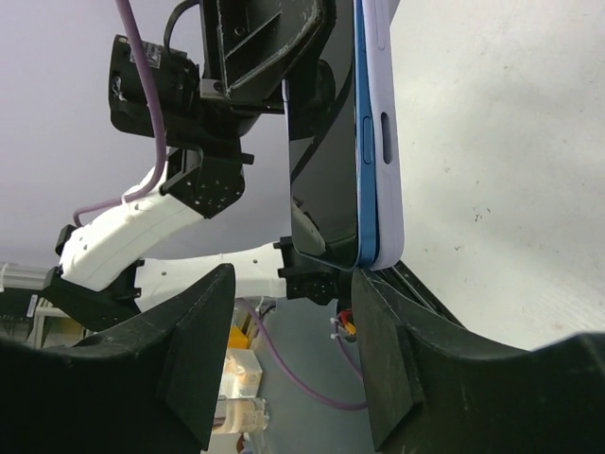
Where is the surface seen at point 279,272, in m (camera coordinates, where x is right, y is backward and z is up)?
(-0.028, -0.494, -0.062)

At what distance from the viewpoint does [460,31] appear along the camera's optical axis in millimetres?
493

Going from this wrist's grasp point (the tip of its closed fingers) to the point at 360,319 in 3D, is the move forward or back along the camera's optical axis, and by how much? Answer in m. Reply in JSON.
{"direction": "back", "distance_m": 0.022}

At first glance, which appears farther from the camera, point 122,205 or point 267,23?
point 122,205

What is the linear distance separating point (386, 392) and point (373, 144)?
3.53 inches

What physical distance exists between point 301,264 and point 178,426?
422mm

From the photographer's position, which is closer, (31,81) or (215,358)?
(215,358)

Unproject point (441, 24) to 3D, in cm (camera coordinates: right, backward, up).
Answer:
(20.3, -52.9, 28.9)

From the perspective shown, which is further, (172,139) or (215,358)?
(172,139)

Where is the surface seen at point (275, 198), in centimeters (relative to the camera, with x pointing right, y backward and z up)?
(-5.4, -81.1, 6.0)

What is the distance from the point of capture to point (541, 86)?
377 mm

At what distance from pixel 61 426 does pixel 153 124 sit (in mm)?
273

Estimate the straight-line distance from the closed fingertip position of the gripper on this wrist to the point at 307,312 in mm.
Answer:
612

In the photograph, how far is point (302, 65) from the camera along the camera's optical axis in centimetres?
18.5

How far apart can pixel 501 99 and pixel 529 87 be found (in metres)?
0.033

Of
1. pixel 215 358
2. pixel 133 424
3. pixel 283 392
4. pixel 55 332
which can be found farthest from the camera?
pixel 55 332

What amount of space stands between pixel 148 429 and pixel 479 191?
431 millimetres

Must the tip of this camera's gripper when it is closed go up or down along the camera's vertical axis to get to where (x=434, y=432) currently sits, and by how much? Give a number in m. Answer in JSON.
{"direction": "down", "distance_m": 0.019}

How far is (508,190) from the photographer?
0.390 meters

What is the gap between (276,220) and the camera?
0.838m

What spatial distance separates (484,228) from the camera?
16.07 inches

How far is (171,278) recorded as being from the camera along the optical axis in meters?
0.481

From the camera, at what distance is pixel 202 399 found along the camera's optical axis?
3.88 inches

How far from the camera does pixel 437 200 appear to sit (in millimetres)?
481

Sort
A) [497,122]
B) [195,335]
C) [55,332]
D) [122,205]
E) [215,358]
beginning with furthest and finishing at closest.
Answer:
[55,332] > [497,122] > [122,205] > [215,358] > [195,335]

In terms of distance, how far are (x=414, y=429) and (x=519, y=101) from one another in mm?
426

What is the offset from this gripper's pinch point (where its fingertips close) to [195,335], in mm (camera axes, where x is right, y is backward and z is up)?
(-23, 59, -8)
